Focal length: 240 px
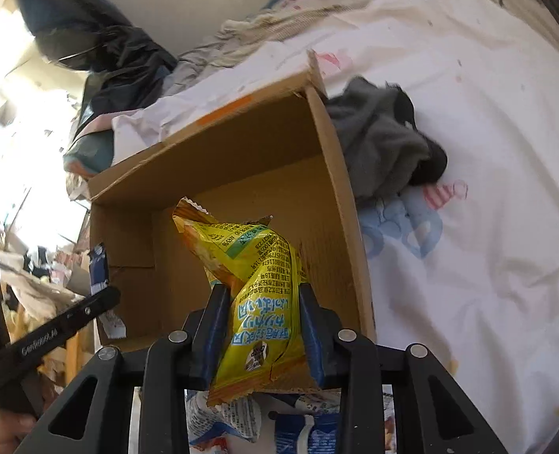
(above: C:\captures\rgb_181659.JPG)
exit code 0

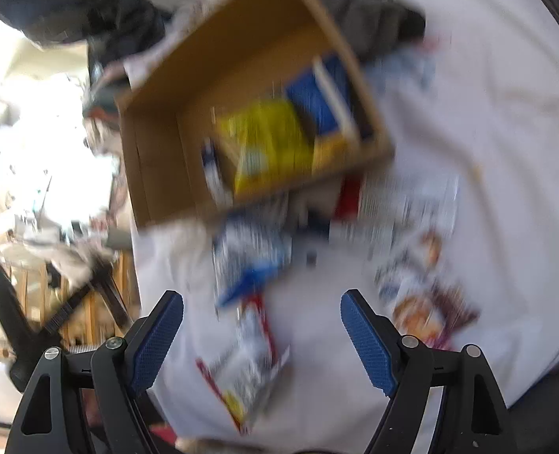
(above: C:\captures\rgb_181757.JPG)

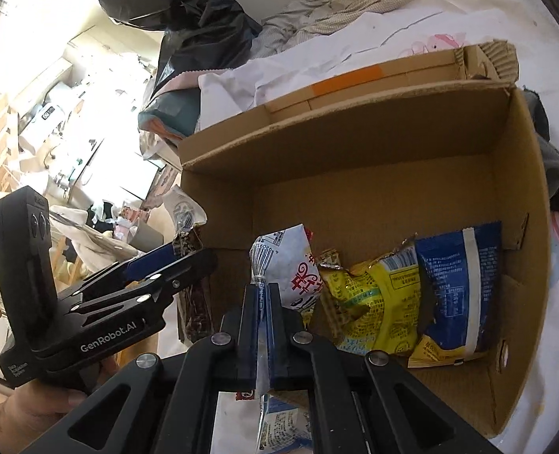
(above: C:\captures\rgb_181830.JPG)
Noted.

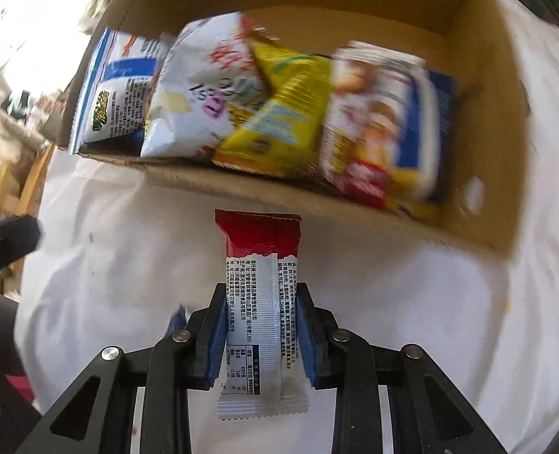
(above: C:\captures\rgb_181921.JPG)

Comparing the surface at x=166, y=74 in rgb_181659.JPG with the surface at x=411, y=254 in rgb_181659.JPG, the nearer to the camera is the surface at x=411, y=254 in rgb_181659.JPG.
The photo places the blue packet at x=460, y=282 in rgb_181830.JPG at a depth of 13.1 centimeters.
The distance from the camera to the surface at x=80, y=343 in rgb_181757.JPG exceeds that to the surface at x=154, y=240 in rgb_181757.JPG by 82.6 centimeters.
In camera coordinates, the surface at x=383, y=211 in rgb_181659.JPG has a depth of 23.9 centimeters.
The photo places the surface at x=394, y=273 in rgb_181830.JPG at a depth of 15.6 centimeters.
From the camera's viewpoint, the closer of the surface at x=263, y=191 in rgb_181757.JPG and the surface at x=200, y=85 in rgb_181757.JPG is the surface at x=263, y=191 in rgb_181757.JPG.
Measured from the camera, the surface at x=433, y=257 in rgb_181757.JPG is 14.4 centimeters away.
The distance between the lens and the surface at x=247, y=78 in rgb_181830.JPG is 50.2 centimeters.
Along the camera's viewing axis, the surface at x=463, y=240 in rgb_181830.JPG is 14.1 centimeters out.
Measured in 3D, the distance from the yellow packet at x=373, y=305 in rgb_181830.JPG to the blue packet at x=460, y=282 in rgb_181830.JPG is 6.7 centimeters.
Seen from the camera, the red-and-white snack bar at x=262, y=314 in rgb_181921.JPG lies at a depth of 10.4 centimeters.
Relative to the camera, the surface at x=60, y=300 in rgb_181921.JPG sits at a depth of 18.2 centimeters.
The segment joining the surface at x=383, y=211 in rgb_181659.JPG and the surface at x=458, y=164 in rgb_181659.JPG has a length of 10.4 centimeters.
